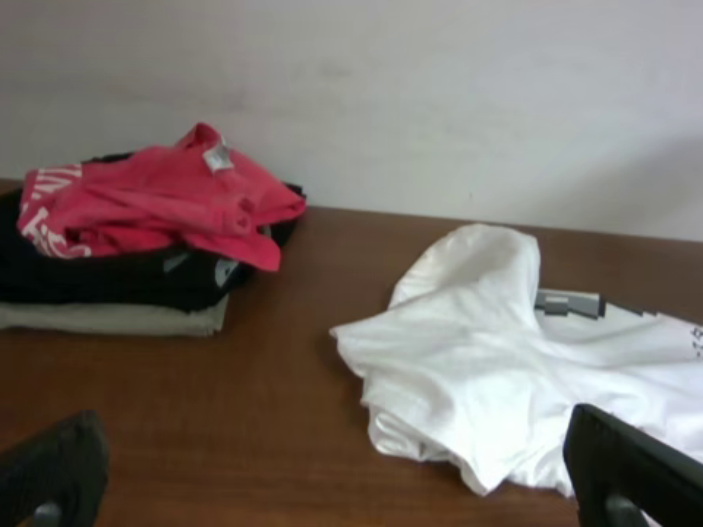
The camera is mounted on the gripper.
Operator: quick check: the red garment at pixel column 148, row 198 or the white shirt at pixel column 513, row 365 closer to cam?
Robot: The white shirt.
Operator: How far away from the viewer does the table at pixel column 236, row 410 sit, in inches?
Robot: 12.7 in.
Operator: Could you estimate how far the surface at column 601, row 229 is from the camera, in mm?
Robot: 637 mm.
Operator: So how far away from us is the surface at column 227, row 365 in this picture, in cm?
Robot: 36.0 cm.
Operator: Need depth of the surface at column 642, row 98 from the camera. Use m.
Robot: 0.556 m.
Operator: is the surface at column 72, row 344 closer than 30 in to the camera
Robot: Yes.
